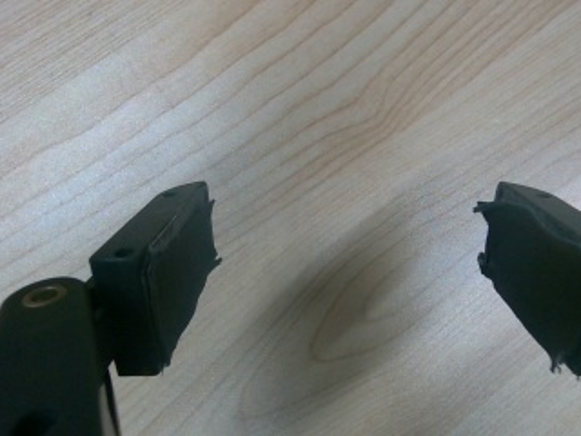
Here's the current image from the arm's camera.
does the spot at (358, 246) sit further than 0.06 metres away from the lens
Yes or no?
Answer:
yes
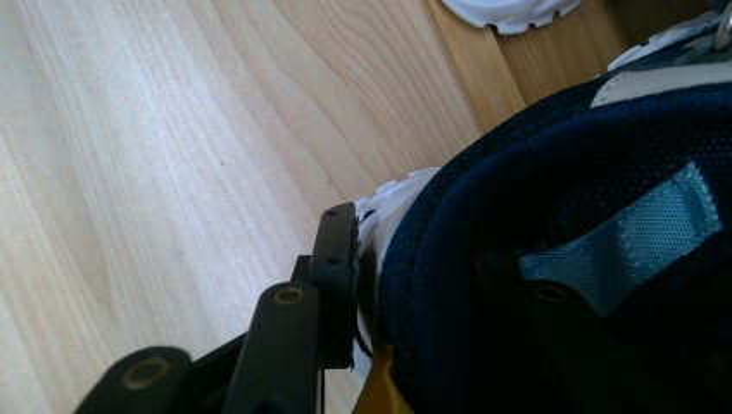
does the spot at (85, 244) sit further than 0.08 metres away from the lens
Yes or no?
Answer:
yes
